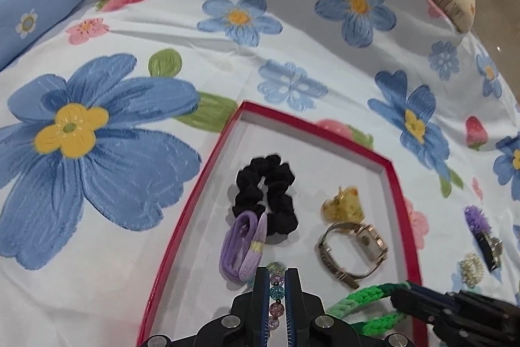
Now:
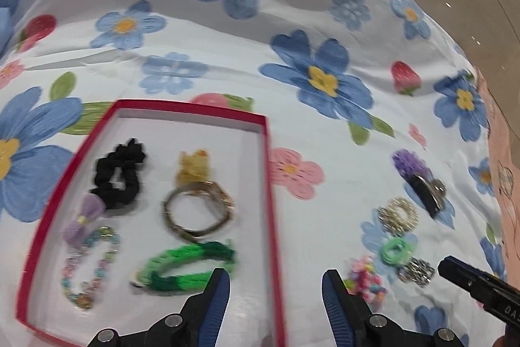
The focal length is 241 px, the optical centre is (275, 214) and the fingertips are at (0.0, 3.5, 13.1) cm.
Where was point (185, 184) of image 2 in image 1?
[341, 222]
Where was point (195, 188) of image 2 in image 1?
[345, 227]
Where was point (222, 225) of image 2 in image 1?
[374, 270]
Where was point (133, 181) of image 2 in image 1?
[290, 208]
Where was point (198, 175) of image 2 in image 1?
[353, 216]
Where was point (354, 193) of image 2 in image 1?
[447, 246]
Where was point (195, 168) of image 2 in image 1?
[351, 207]
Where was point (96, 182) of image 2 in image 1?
[238, 198]
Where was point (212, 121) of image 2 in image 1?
[343, 152]
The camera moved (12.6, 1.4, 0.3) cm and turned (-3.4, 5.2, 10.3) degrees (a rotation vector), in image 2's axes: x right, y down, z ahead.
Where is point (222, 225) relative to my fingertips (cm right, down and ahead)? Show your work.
In image 1: (374, 270)
Lens distortion: too large to triangulate
Depth ≈ 21.0 cm
Right of the camera = (x - centre x) × depth / focal length = (222 - 275) × 21.0 / 241 = -4.6 cm
Down from the camera = (y - centre y) × depth / focal length = (225 - 214) × 21.0 / 241 = 1.0 cm
Offset = (right, down, depth) - fingertips = (-4.6, 1.0, 21.0) - (0.0, 3.5, 13.1) = (-4.6, -2.5, 7.9) cm
Between the fingers? no
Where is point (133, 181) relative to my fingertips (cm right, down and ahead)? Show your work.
In image 1: (290, 208)
Lens distortion: too large to triangulate
Depth ≈ 19.7 cm
Right of the camera ≈ -13.3 cm
Down from the camera ≈ -3.1 cm
Offset = (right, down, depth) - fingertips = (-13.3, -3.1, 19.7) - (0.0, 3.5, 13.1) = (-13.3, -6.6, 6.6) cm
Between the fingers? no
